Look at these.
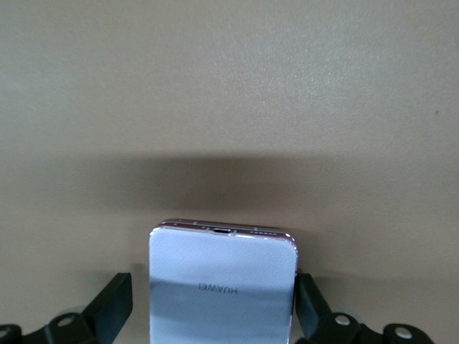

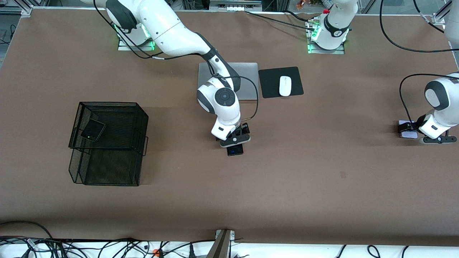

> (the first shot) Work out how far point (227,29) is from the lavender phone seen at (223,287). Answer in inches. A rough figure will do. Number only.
5
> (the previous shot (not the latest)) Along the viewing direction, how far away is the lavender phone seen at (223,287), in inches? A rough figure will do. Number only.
5
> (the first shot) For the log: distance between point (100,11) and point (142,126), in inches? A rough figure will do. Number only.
2
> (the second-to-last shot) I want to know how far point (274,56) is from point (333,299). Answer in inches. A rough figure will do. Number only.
5
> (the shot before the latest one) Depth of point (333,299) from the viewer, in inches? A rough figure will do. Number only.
6
